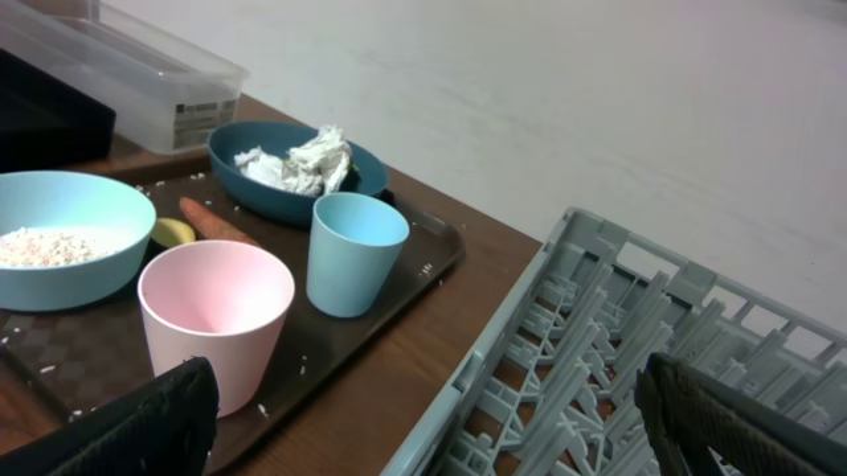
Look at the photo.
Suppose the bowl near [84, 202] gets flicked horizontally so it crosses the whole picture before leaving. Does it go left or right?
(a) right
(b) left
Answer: a
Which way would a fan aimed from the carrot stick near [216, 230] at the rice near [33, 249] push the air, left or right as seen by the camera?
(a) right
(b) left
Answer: b
